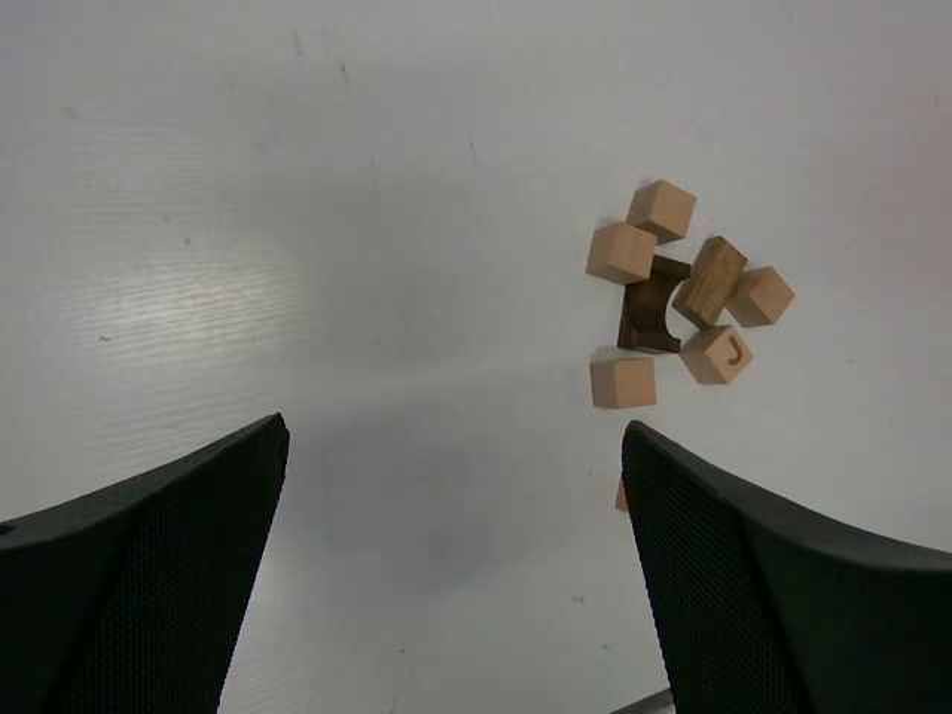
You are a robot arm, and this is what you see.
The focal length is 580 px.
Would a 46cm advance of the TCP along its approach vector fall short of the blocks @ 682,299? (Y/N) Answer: N
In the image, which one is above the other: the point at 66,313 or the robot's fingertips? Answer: The point at 66,313 appears above the robot's fingertips in the image.
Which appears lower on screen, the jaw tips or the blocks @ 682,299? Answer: The jaw tips are lower in the picture.
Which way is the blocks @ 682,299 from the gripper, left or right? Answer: From what I can see, right.
